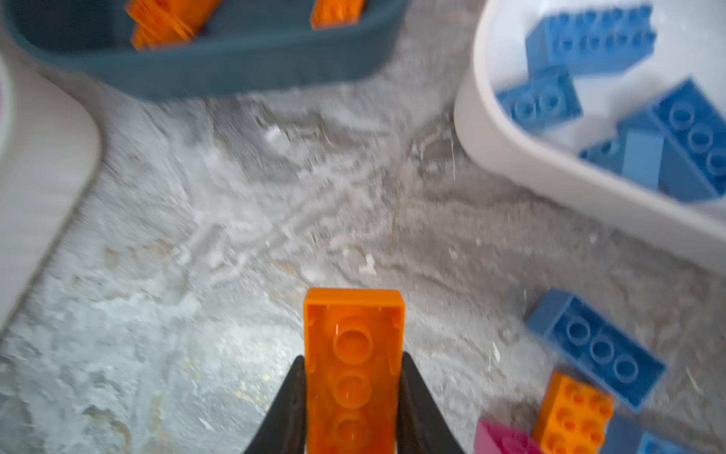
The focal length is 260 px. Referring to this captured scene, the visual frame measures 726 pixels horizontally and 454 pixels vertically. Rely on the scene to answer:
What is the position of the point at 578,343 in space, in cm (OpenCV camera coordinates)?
(12.8, 6.5, 16.3)

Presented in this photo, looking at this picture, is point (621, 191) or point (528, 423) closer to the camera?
point (621, 191)

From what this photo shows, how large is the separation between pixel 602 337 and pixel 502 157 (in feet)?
0.392

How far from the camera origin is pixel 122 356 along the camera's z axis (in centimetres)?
18.3

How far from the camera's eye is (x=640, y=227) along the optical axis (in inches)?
6.16

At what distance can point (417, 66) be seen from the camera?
0.192 m

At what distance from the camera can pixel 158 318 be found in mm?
184

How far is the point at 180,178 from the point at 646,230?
1.012 feet

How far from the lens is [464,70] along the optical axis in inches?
7.54

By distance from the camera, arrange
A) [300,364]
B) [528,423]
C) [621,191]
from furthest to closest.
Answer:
[528,423], [621,191], [300,364]

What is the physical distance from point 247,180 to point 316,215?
6.0 cm

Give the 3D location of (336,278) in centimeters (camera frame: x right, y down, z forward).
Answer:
(-2.1, 3.5, 18.6)

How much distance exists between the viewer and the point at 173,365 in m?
0.183

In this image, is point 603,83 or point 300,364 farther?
point 603,83

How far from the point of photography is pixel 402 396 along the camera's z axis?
79 millimetres

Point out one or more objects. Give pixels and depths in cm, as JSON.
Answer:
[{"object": "orange lego plate", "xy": [353, 356], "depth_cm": 8.1}, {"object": "pink lego", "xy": [505, 438], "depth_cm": 17.1}]

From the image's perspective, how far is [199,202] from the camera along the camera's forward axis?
189 mm

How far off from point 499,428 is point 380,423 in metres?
0.142
